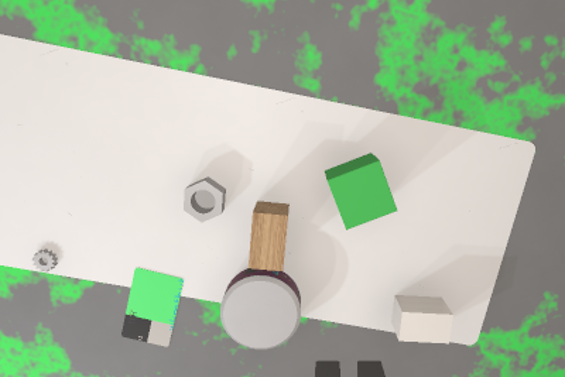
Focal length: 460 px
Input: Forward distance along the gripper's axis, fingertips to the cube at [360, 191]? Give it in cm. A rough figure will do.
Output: 28 centimeters
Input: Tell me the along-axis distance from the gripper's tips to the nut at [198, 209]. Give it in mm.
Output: 317 millimeters
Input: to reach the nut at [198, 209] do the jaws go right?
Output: Nope
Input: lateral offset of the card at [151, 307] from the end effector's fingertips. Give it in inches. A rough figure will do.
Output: Left: 8 inches
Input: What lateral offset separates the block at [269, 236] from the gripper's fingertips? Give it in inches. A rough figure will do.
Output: Left: 2 inches
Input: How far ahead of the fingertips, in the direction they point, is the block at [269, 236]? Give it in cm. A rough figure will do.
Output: 29 centimeters
